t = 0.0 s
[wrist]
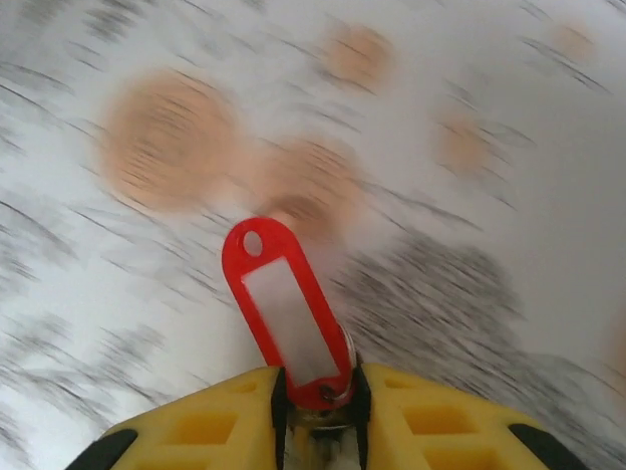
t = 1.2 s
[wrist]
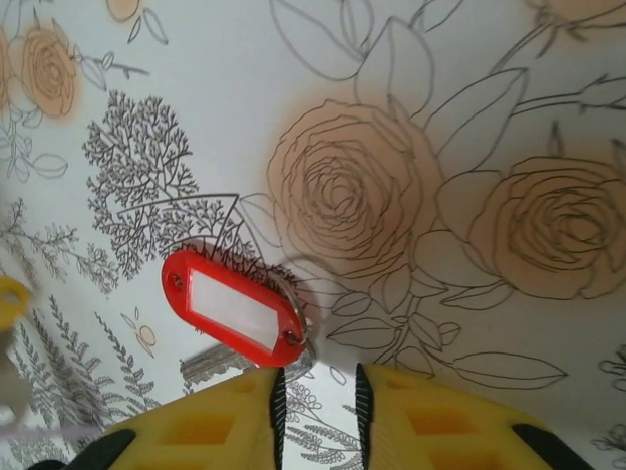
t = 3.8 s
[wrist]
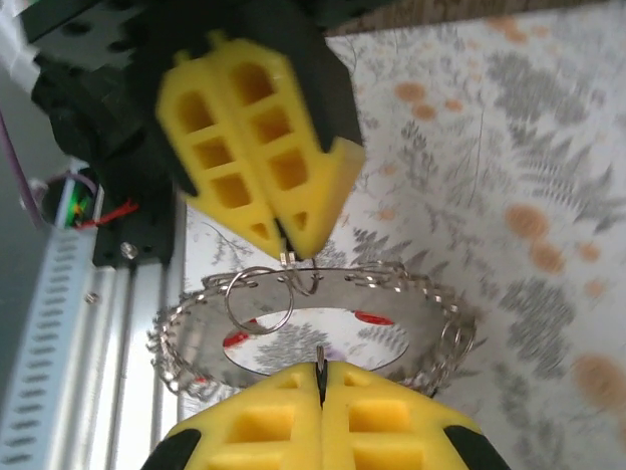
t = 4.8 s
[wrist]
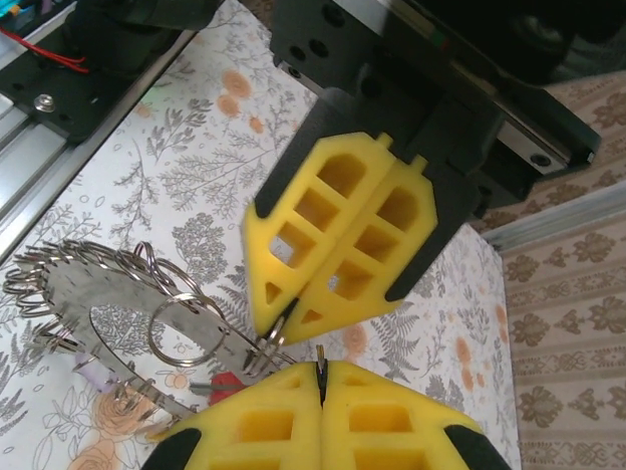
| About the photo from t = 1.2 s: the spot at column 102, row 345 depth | 150 millimeters |
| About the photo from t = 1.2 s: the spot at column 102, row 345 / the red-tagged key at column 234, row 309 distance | 77 millimeters |
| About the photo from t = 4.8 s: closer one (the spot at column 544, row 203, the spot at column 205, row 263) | The spot at column 205, row 263 |
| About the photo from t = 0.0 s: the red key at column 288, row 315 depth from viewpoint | 93 millimeters |
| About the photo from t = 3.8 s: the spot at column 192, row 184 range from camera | 114 millimeters |
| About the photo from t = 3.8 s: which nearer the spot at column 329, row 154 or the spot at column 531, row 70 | The spot at column 329, row 154 |
